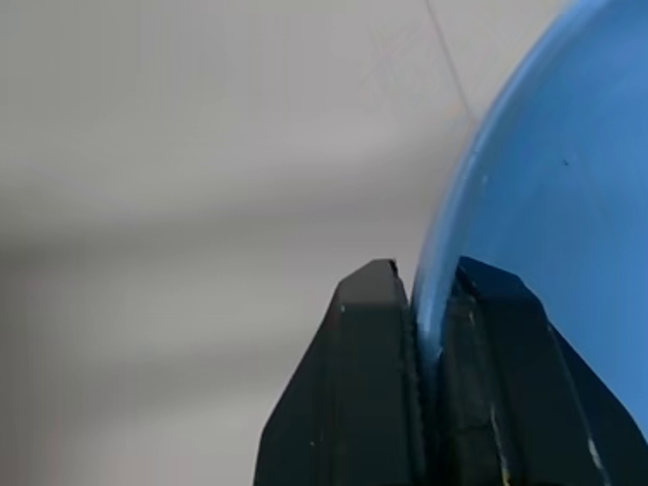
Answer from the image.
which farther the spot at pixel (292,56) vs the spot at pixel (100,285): The spot at pixel (292,56).
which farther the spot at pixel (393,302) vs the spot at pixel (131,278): The spot at pixel (131,278).
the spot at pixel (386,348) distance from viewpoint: 2.7 inches.
